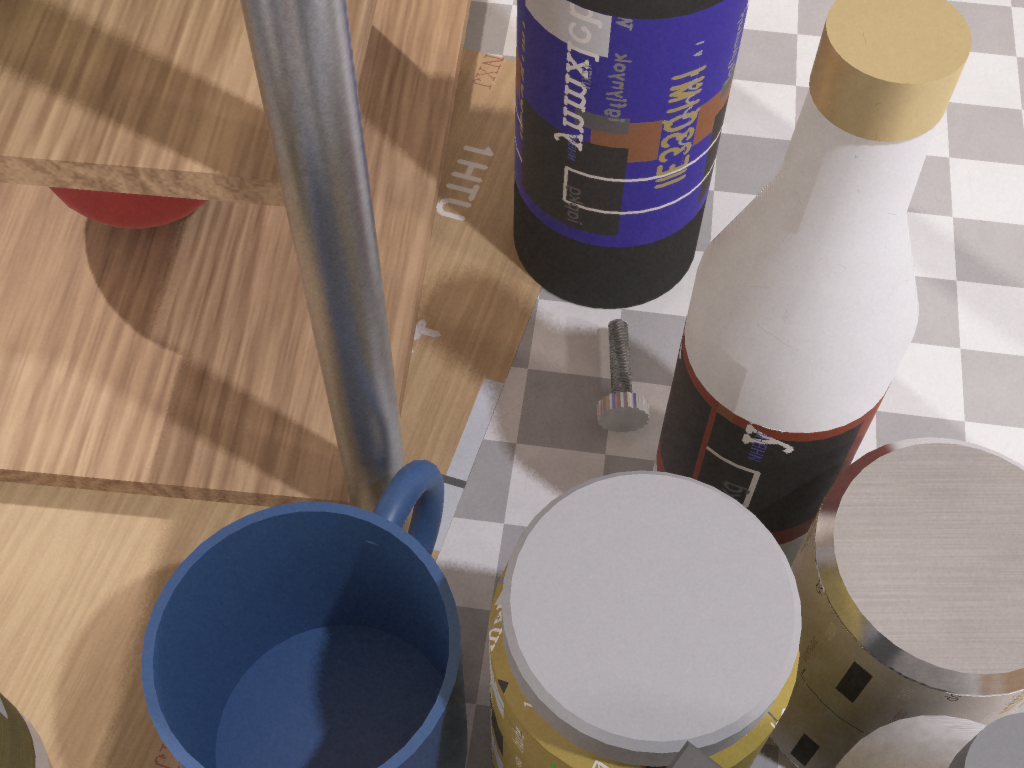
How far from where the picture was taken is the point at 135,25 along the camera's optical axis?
33.1 cm

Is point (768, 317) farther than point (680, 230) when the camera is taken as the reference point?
No

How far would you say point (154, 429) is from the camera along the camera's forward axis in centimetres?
46.6

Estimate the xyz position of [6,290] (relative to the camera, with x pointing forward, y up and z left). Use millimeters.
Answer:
(498, 37, 197)

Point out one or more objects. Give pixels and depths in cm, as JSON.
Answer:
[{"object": "bolt", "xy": [621, 400], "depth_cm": 46.5}, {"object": "jar", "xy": [641, 629], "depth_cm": 29.5}]

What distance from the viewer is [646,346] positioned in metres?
0.500

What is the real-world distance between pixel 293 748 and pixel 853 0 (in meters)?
0.283

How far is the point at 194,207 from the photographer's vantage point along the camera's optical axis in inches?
19.54

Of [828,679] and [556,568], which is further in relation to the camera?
[828,679]

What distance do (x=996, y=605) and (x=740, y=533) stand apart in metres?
0.075

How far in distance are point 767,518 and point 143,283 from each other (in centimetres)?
26.1

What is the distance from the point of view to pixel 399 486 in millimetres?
376

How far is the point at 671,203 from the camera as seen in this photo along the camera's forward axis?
460mm

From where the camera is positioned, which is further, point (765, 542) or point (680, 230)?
point (680, 230)

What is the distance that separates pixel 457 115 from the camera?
0.563m

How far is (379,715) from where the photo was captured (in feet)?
1.368

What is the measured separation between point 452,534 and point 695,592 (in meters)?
0.170

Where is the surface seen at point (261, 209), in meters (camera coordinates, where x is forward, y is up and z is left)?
(0.520, 0.071, 0.102)
